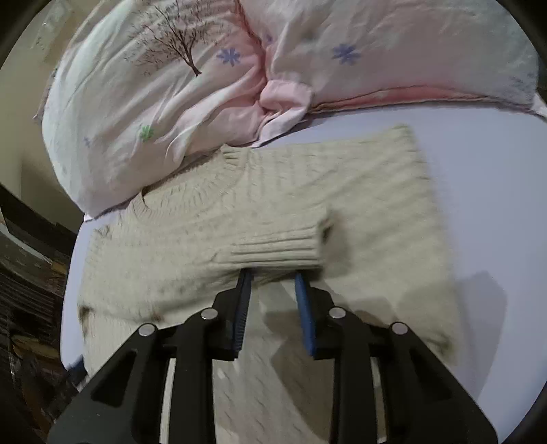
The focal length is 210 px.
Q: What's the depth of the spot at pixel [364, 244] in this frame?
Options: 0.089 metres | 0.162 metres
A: 0.162 metres
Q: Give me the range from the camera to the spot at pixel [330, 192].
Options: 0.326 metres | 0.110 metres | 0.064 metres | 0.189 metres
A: 0.189 metres
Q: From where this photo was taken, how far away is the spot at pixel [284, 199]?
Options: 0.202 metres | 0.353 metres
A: 0.202 metres
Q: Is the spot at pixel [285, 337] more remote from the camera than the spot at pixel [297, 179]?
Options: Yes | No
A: No
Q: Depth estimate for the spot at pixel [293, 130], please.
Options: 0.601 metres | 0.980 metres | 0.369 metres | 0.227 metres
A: 0.227 metres
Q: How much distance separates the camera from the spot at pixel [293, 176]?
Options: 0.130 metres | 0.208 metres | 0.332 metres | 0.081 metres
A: 0.208 metres
